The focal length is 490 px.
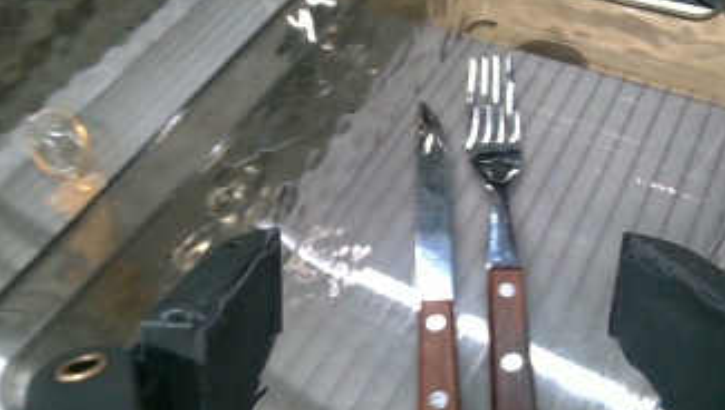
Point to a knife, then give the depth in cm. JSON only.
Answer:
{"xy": [433, 246], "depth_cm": 20.0}

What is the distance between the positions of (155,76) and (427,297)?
0.710ft

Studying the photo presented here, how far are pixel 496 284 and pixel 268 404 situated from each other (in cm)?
9.8

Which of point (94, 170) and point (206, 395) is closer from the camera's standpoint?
point (206, 395)

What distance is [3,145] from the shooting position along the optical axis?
0.934 ft

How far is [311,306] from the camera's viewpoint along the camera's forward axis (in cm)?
19.9

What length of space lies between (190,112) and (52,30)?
0.170 meters

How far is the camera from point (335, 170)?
22.0cm

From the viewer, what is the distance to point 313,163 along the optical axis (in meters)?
0.207

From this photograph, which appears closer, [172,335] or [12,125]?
[172,335]

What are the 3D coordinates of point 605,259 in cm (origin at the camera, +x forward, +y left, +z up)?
(18.6, -9.7, -2.2)

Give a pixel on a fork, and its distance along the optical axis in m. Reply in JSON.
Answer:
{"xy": [498, 179], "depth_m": 0.213}

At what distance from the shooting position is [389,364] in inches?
7.12

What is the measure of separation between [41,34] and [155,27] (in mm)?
62

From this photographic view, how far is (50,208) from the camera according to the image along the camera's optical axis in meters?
0.257

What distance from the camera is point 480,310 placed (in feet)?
0.606

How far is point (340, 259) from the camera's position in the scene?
0.208 m

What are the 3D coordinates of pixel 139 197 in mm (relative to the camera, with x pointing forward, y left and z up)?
(161, 71, 2)

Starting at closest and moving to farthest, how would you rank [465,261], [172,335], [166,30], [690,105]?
[172,335] → [465,261] → [690,105] → [166,30]
